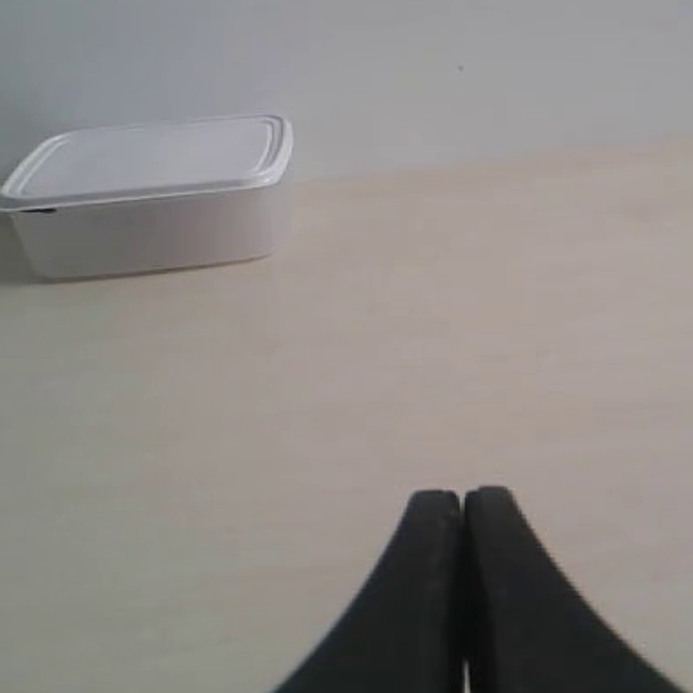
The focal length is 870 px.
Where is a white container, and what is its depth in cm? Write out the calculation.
Position in the image: (149, 195)
Endpoints: (1, 211), (281, 187)
Apparent size = √((281 - 1)² + (211 - 187)²) = 281 px
True size ≈ 17.6 cm
Distance = focal length × true size / apparent size = 870 × 17.6 / 281 = 54.5 cm
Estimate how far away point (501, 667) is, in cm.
7.5
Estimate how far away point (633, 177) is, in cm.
66.4
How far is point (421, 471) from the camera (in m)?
0.404
